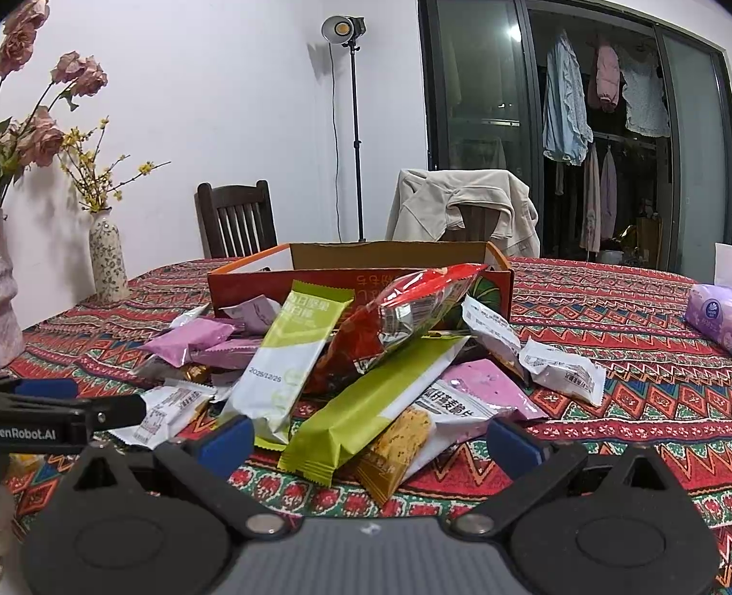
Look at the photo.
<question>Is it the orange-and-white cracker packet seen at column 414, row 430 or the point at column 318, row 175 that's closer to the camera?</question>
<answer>the orange-and-white cracker packet seen at column 414, row 430</answer>
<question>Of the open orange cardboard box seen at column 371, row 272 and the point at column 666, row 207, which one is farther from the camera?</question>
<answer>the point at column 666, row 207</answer>
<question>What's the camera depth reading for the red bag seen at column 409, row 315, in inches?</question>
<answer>7.8 in</answer>
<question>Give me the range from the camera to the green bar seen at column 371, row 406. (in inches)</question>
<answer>7.4 in</answer>
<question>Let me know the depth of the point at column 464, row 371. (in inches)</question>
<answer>9.5 in</answer>
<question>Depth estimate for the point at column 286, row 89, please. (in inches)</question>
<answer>57.4 in</answer>
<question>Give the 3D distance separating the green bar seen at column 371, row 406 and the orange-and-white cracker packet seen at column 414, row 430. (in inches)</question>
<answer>1.1 in</answer>
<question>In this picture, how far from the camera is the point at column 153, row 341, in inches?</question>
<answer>11.4 in</answer>
